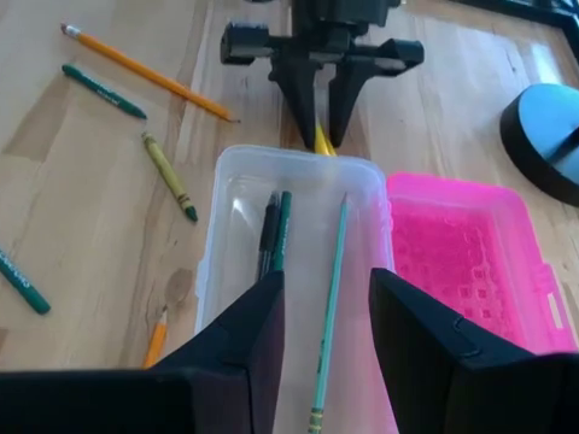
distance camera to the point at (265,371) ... 7.2cm
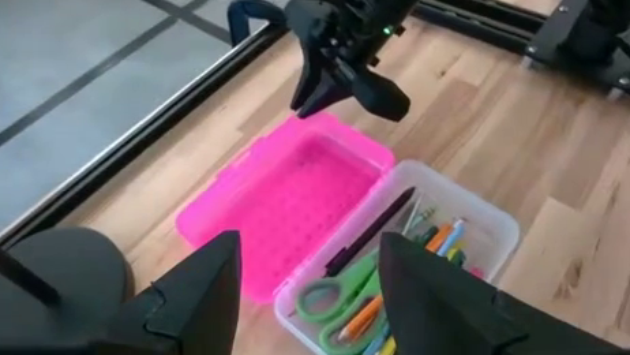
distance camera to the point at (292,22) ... 47.1cm
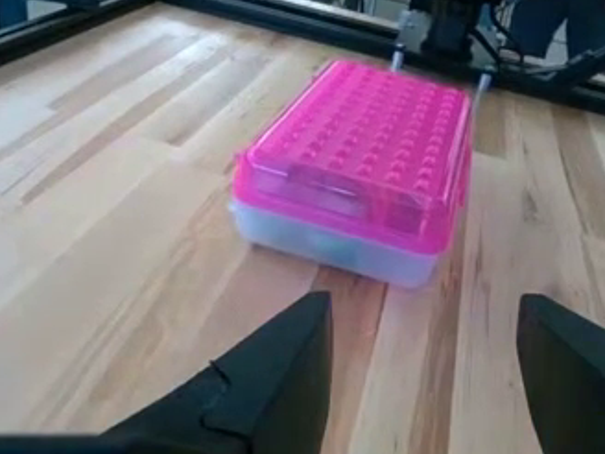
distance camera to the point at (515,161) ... 54.2cm
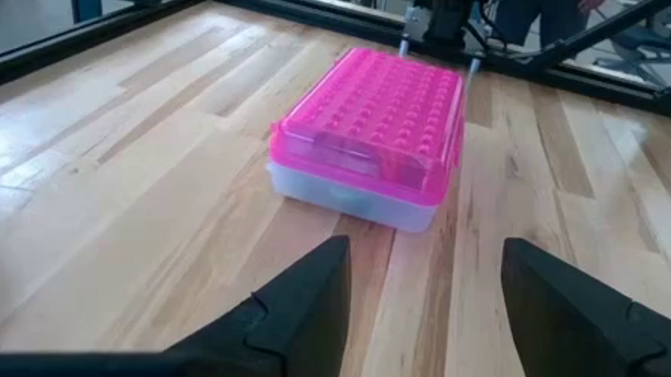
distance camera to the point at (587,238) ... 39.1cm
